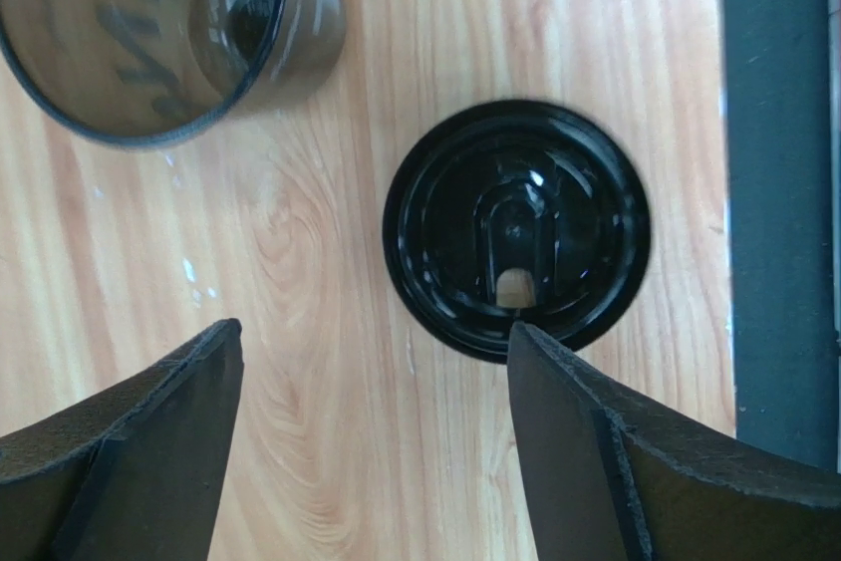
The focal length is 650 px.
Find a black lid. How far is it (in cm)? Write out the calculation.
Location: (515, 225)
Edge pixels: (384, 250), (647, 206)
Span in pixels = sqrt((647 - 384)**2 + (250 - 206)**2) = 267 px
True span ~ 9.3 cm
Distance from the camera = focal length * true span / span in pixels = 650 * 9.3 / 267 = 22.6 cm
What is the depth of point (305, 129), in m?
0.257
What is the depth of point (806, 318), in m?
0.227
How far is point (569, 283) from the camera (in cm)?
22.9
